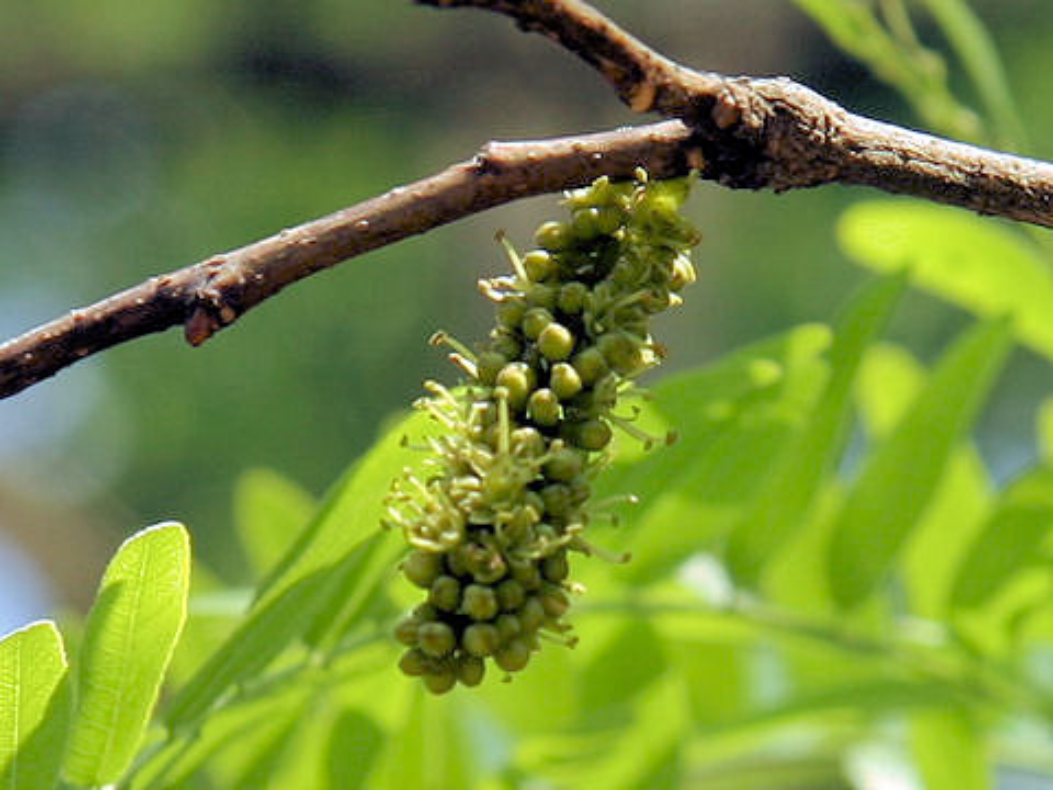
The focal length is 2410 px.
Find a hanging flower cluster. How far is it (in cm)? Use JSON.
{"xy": [536, 429], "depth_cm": 16.7}
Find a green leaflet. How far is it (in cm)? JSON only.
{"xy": [312, 573], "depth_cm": 18.0}
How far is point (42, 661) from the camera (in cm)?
16.2
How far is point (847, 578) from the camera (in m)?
0.23
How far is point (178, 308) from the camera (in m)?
0.15
